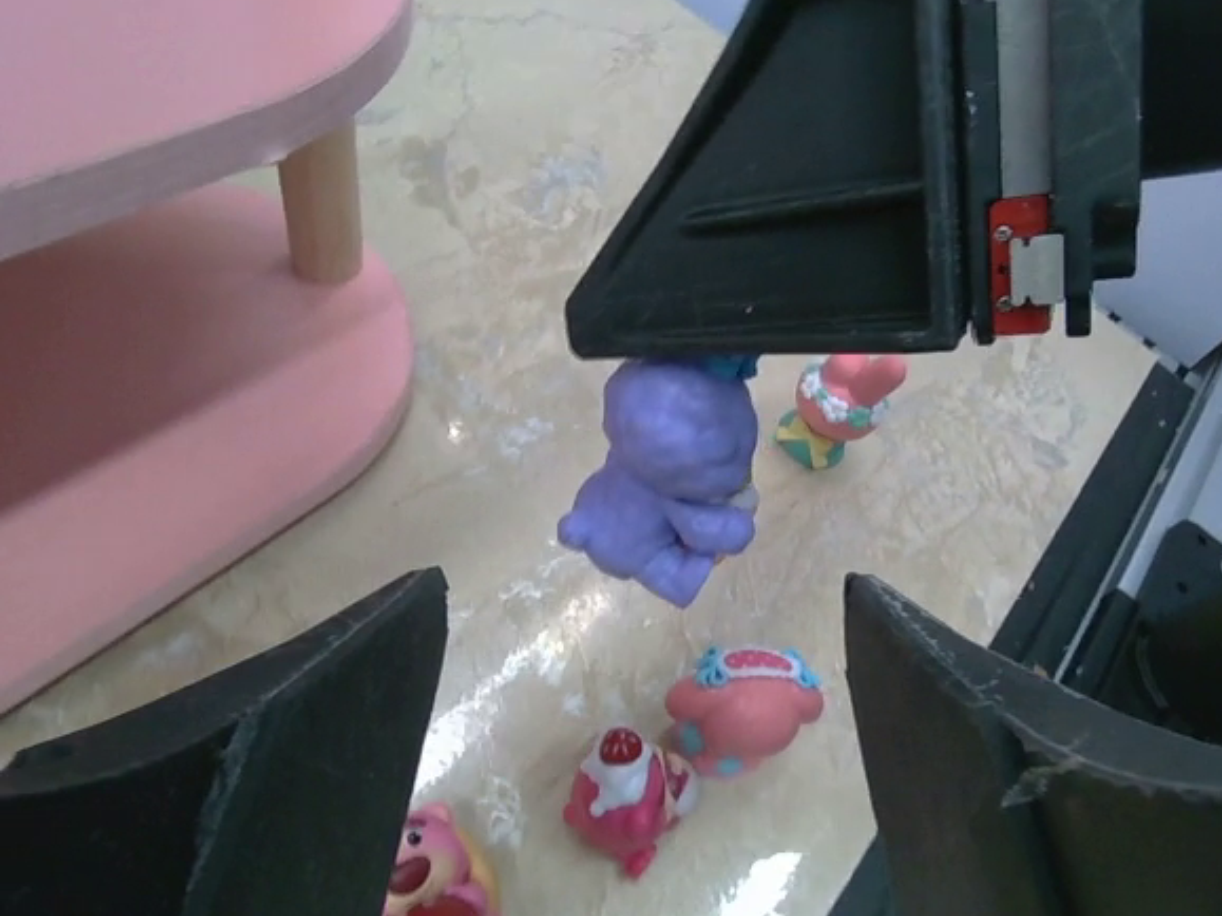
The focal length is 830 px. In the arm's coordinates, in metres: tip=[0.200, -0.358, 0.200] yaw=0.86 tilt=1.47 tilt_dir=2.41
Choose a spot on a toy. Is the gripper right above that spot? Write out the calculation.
Toy: at (739, 710)
Going straight down, the gripper lands at: (538, 825)
Error right in the image ≈ 0.061 m
Error up in the image ≈ 0.030 m
Image right, in the arm's axes = (cos(yaw), sin(yaw)) = (cos(0.86), sin(0.86)) = (0.652, 0.758)
Image up, in the arm's axes = (-sin(yaw), cos(yaw)) = (-0.758, 0.652)
Move = error right × image right + error up × image up = 0.061 × (0.652, 0.758) + 0.030 × (-0.758, 0.652) = (0.017, 0.066) m
New position = tip + move = (0.200, -0.358) + (0.017, 0.066) = (0.217, -0.292) m
Length of the move = √(0.017² + 0.066²) = 0.068 m
Lined up (within 0.02 m)? 0.068 ≥ 0.02, so no
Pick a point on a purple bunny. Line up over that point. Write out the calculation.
Purple bunny: at (667, 507)
Going straight down, the gripper lands at: (538, 825)
Error right in the image ≈ 0.008 m
Error up in the image ≈ 0.029 m
Image right, in the arm's axes = (cos(yaw), sin(yaw)) = (cos(0.86), sin(0.86)) = (0.652, 0.758)
Image up, in the arm's axes = (-sin(yaw), cos(yaw)) = (-0.758, 0.652)
Move = error right × image right + error up × image up = 0.008 × (0.652, 0.758) + 0.029 × (-0.758, 0.652) = (-0.017, 0.025) m
New position = tip + move = (0.200, -0.358) + (-0.017, 0.025) = (0.183, -0.333) m
Length of the move = √((-0.017)² + 0.025²) = 0.030 m
Lined up before moving (within 0.02 m)? 0.030 ≥ 0.02, so no
